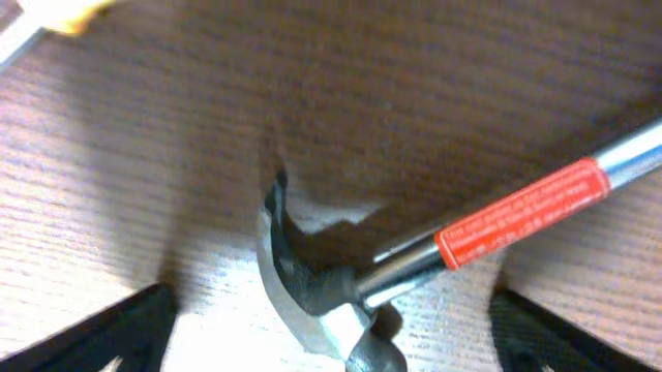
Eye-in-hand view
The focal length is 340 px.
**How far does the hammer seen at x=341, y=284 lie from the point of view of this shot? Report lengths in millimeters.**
81 mm

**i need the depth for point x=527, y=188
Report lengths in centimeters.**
7.3 cm

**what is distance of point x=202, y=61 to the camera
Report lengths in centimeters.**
6.9 cm

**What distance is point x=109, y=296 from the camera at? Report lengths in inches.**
3.8 in

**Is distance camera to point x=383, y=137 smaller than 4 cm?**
no

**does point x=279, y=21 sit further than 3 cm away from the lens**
yes

